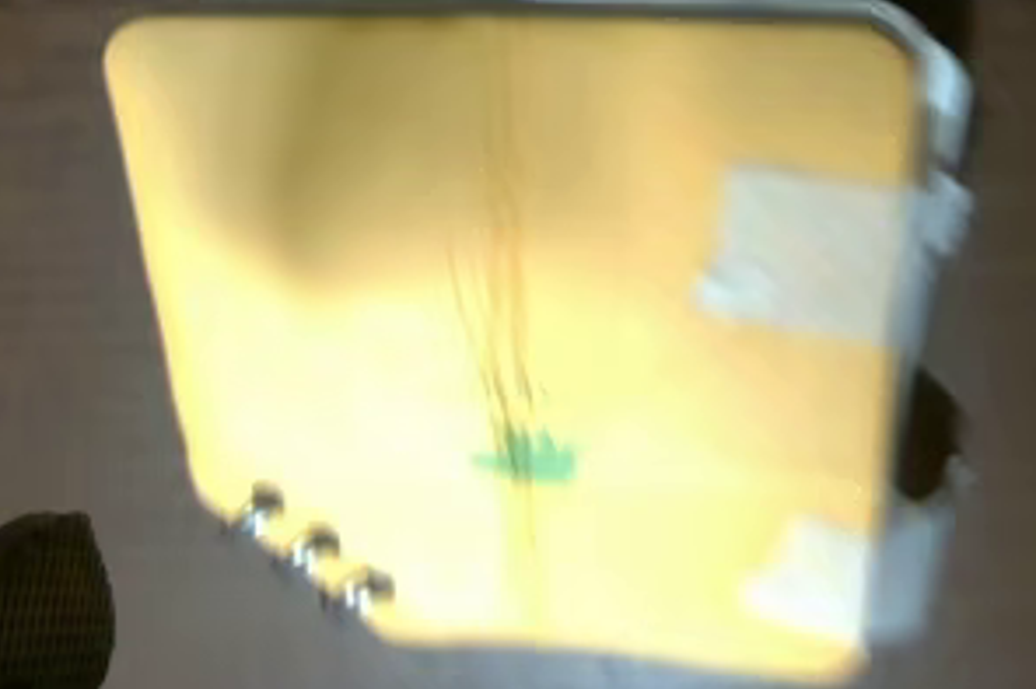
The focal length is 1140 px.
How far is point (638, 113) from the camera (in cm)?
10.8
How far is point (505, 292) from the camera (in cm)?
11.6
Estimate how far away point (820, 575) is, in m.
0.127
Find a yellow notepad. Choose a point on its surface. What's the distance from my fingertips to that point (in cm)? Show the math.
Where the fingertips would meet: pixel (634, 597), depth ≈ 9.5 cm
Yellow notepad: pixel (526, 225), depth ≈ 11.3 cm
Forward = object depth − fingertip depth = 11.3 − 9.5 = 1.8 cm
Right of the fingertips ≈ -1.1 cm
Down from the fingertips ≈ -3.0 cm
Straight-line distance = √(forward² + right² + down²) = √(1.8² + (-1.1)² + (-3.0)²) = 3.7 cm
